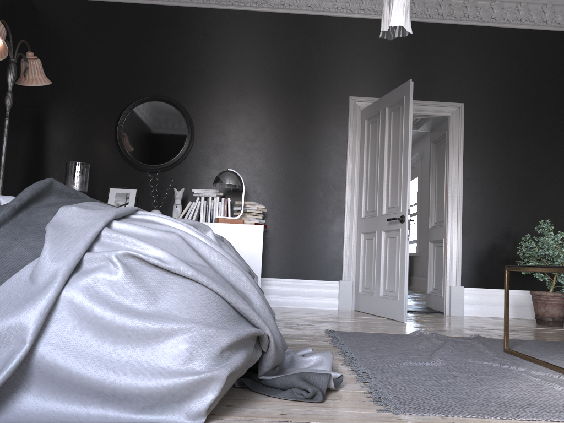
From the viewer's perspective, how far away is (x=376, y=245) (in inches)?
207

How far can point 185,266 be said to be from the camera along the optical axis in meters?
1.69

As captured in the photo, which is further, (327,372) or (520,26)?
(520,26)

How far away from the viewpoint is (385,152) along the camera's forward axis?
205 inches

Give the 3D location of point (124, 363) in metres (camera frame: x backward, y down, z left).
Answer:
(-1.49, 0.43, 0.48)

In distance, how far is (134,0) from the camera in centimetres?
583

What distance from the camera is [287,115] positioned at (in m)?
5.81

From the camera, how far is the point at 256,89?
583 cm

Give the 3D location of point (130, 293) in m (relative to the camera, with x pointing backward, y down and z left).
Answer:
(-1.58, 0.24, 0.49)

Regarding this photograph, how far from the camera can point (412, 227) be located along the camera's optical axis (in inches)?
519

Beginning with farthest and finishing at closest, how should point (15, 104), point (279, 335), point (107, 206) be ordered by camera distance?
1. point (15, 104)
2. point (107, 206)
3. point (279, 335)

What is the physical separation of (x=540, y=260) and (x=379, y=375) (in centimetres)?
436

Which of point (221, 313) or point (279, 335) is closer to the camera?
point (221, 313)

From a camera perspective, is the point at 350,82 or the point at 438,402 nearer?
the point at 438,402

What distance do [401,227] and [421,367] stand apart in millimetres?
2421

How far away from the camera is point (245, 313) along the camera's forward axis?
5.94ft

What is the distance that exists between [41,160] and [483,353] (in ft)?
16.6

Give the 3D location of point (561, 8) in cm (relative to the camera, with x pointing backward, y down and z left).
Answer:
(-600, -261, -343)

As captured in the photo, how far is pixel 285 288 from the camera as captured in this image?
18.4ft

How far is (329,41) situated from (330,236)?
7.74ft

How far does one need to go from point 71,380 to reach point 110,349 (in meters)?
0.14

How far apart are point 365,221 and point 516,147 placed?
211cm

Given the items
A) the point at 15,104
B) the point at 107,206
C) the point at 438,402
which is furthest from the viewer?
the point at 15,104
